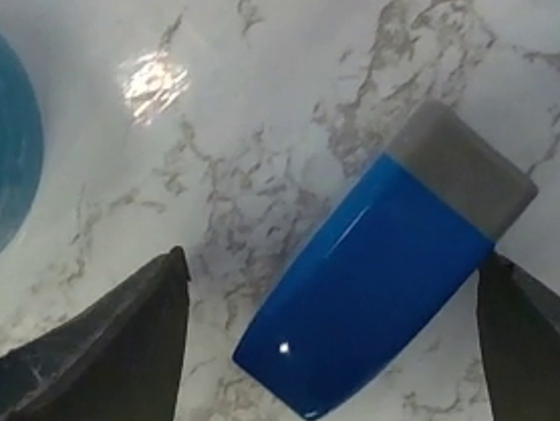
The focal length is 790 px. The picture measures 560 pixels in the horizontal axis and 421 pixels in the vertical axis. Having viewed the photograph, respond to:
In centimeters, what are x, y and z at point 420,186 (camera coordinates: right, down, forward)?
(2.2, -0.4, 12.5)

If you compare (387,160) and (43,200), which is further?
(43,200)

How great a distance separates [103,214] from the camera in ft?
0.520

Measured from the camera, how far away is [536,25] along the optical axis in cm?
14.8

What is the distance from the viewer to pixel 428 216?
12.5 centimetres

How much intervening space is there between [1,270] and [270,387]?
0.208 feet

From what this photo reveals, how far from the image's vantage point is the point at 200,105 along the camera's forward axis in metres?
0.155

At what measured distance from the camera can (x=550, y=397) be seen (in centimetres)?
9.8

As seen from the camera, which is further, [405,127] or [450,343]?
[450,343]

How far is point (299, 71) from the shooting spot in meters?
0.152

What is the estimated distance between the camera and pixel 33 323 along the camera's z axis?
16.2cm

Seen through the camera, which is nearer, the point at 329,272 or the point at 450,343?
the point at 329,272

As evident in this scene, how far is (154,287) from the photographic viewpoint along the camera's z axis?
126 millimetres

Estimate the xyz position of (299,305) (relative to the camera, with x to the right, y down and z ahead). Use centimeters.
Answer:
(0.3, 1.5, 12.8)

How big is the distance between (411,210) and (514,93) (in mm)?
42

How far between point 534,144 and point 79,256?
0.303ft

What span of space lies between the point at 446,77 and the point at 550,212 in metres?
0.034
